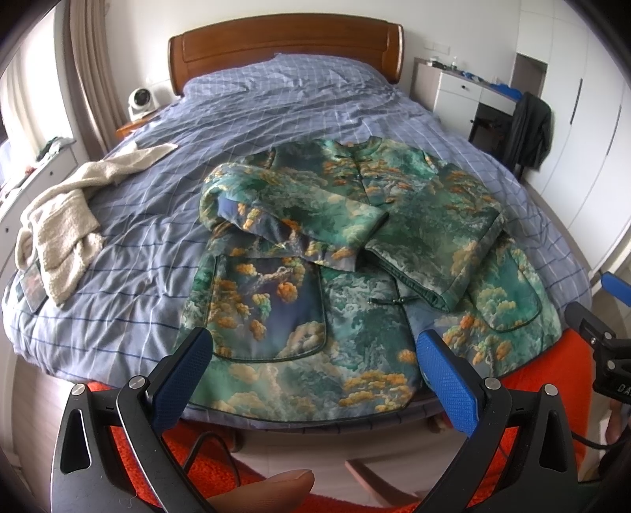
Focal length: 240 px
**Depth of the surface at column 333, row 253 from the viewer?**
29.8 cm.

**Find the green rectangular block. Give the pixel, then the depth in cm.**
Not in the image.

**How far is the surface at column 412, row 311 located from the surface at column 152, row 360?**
32.7 cm.

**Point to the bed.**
column 276, row 103

